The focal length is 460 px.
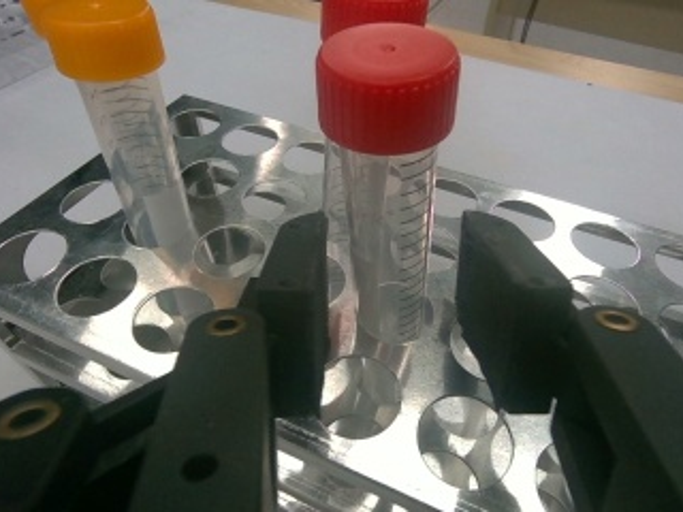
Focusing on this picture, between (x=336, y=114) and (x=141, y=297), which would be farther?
(x=141, y=297)

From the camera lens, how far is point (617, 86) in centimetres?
38.4

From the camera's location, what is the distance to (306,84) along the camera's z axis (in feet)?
1.104

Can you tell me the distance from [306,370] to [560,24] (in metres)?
1.529

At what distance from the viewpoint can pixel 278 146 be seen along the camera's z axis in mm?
157

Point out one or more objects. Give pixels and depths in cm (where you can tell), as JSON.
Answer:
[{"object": "orange-capped tube", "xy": [126, 139], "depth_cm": 10.7}, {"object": "metal rack", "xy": [658, 321]}, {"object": "red-capped tube", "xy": [389, 180]}]

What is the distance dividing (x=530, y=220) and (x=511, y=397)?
18.2 centimetres

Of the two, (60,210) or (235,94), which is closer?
(60,210)

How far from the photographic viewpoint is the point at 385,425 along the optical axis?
0.307 feet

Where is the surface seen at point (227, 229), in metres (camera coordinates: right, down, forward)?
(-0.031, -0.007, 0.129)

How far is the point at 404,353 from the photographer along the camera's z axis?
0.333 feet

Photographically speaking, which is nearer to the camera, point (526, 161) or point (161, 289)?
point (161, 289)

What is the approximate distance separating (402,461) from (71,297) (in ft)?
0.289

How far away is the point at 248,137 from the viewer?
173 millimetres

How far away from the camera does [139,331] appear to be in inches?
4.27

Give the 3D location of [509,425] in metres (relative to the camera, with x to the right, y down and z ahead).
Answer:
(0.030, 0.030, 0.081)

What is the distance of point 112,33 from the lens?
0.089 metres

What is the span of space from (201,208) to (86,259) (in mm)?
32
